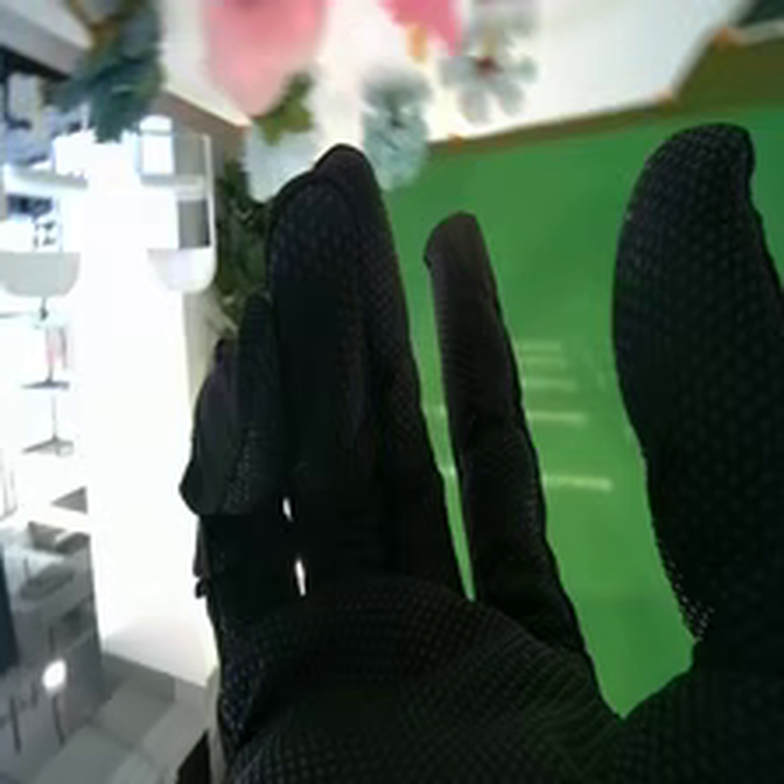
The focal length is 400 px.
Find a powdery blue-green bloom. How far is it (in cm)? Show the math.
Pixel: (397, 127)
Edge pixels: (365, 129), (425, 129)
Apparent span = 425 - 365 = 60 px
Physical span ≈ 3.8 cm
Depth = focal length × physical span / apparent span = 400 × 3.8 / 60 = 25.3 cm
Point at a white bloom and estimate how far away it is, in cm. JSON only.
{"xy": [281, 162], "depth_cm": 22.0}
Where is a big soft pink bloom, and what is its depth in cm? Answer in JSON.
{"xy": [264, 43], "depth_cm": 13.0}
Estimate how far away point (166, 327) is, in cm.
250.7
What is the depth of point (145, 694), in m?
2.90
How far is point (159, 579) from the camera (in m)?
2.70
